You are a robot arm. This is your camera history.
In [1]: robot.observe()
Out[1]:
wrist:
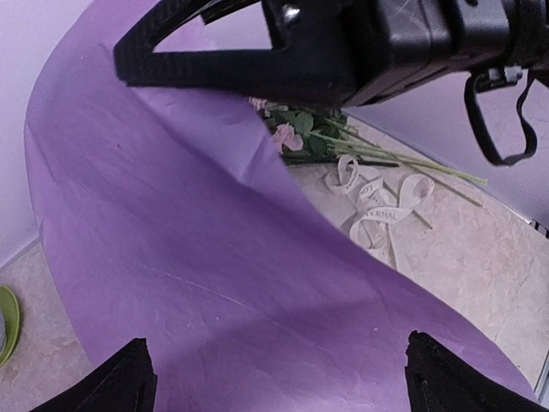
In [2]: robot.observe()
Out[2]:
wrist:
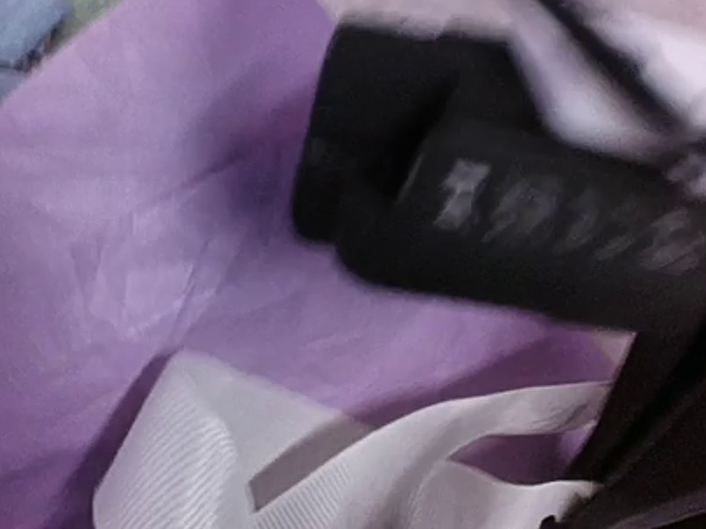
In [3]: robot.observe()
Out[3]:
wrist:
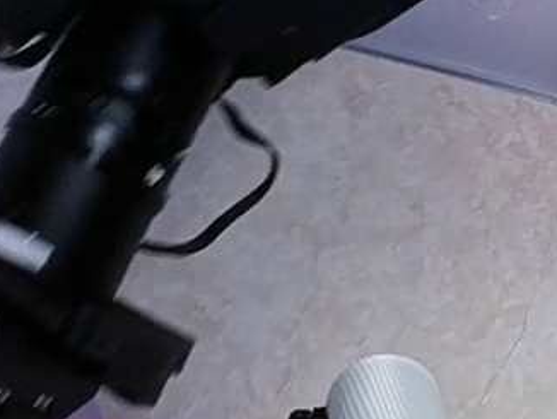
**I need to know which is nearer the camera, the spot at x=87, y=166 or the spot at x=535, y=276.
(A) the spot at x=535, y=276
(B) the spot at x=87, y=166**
B

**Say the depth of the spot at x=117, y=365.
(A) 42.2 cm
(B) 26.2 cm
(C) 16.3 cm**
C

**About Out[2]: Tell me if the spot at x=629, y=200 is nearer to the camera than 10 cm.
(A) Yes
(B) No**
A

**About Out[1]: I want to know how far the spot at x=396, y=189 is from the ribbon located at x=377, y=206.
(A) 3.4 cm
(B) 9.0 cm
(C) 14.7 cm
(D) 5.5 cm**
D

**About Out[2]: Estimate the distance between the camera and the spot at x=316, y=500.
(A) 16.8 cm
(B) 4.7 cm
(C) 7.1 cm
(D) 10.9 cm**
D

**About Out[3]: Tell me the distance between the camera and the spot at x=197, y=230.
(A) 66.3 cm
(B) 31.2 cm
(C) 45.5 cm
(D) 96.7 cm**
C

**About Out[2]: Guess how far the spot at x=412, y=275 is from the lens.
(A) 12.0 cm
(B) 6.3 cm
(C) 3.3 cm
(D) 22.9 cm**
B

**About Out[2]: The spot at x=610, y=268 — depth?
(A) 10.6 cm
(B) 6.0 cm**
B

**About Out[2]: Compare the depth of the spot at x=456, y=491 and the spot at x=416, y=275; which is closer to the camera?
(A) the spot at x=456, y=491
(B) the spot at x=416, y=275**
B

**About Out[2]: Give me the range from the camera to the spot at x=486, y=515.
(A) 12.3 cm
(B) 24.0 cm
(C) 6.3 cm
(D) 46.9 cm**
A

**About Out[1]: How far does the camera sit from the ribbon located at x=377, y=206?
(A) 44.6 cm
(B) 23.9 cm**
A

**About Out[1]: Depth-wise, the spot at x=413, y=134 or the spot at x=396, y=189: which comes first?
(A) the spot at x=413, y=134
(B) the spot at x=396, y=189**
B

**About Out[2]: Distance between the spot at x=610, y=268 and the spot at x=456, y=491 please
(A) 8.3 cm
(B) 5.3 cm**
A

